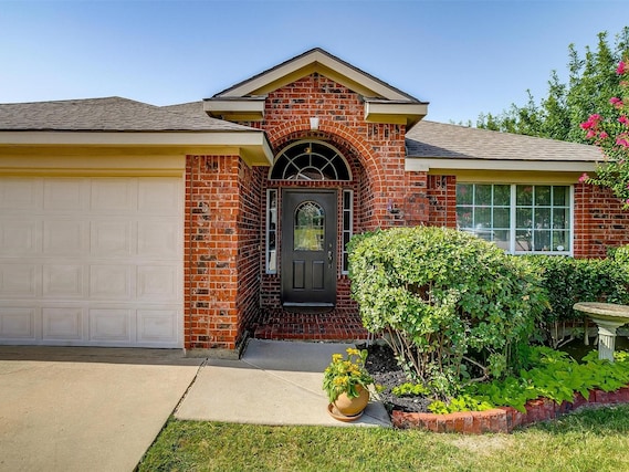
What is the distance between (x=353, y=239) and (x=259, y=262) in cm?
234

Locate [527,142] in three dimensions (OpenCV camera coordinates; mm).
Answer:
(4873, -2148, 7420)

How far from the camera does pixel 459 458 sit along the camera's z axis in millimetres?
2641

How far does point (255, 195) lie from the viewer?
6.32 meters

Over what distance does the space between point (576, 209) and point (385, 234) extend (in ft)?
15.9

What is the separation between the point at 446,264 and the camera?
11.0ft

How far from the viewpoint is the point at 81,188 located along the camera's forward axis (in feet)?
15.8

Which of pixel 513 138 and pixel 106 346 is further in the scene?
pixel 513 138

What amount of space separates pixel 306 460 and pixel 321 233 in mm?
4852

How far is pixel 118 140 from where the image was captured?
14.4 ft

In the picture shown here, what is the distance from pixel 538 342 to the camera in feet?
17.7

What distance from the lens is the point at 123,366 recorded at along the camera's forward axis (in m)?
4.17

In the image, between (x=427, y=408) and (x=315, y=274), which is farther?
(x=315, y=274)

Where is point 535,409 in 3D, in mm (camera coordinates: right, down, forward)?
(2200, 1725, 3234)

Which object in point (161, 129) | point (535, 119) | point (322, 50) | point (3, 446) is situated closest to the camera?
point (3, 446)

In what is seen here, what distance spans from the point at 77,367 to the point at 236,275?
7.18ft

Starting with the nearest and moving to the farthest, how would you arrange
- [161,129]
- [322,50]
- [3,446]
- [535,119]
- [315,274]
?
[3,446], [161,129], [322,50], [315,274], [535,119]

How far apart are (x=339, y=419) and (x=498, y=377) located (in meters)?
1.67

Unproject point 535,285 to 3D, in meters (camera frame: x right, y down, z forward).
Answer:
(2.39, 0.54, 3.51)

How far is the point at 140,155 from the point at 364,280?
353 centimetres

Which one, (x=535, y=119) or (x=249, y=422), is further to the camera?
(x=535, y=119)

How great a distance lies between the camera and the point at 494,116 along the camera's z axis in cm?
2539

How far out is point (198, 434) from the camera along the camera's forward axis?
9.32 feet
